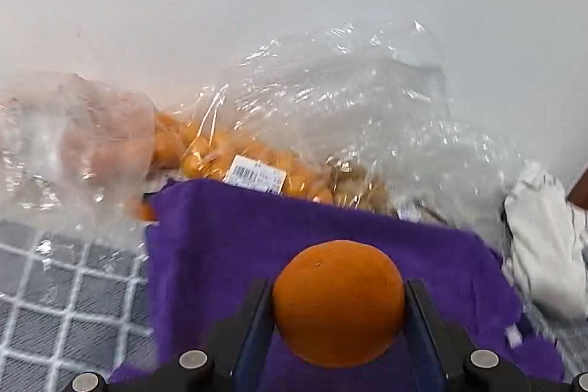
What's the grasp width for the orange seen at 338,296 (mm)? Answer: 39
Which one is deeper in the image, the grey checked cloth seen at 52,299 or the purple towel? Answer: purple towel
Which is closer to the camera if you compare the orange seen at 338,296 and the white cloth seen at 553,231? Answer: orange
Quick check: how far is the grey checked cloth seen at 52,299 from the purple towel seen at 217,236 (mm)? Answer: 148
